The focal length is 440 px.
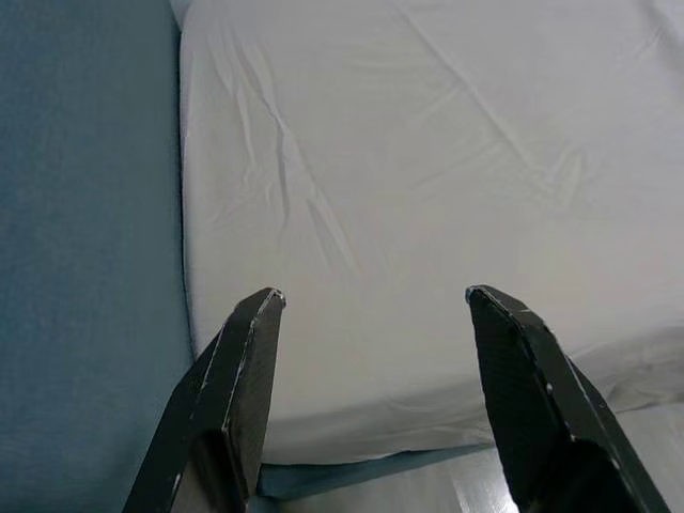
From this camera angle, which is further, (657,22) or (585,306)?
(657,22)

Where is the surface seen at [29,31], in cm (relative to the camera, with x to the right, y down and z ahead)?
(-22.7, -16.1, 30.7)

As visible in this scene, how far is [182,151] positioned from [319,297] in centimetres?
29.0

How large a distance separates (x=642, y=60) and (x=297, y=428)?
567 mm

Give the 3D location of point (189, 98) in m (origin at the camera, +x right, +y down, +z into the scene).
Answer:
(-0.219, -0.220, 0.600)

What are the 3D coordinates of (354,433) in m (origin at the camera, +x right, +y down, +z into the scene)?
(0.008, 0.148, 0.351)

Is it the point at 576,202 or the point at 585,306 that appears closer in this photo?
the point at 585,306

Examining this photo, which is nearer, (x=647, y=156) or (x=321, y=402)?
(x=321, y=402)

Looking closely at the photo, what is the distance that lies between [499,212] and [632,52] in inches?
11.53

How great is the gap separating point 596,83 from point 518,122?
110 millimetres

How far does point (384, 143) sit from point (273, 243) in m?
0.179

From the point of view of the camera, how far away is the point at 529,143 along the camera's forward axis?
46.6cm

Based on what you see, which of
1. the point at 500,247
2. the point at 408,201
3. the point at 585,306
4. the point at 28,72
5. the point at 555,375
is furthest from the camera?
the point at 408,201

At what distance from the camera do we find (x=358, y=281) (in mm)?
414

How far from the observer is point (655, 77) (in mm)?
487

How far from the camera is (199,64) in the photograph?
647mm

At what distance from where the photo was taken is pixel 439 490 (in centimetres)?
68.7

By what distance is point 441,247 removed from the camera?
0.419m

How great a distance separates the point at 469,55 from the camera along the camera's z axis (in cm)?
56.5

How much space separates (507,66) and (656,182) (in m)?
0.232

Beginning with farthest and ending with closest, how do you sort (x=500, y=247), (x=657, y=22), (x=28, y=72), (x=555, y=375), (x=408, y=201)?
(x=657, y=22) → (x=408, y=201) → (x=500, y=247) → (x=28, y=72) → (x=555, y=375)

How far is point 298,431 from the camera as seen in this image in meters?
0.351

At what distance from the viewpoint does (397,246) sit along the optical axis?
0.428 m
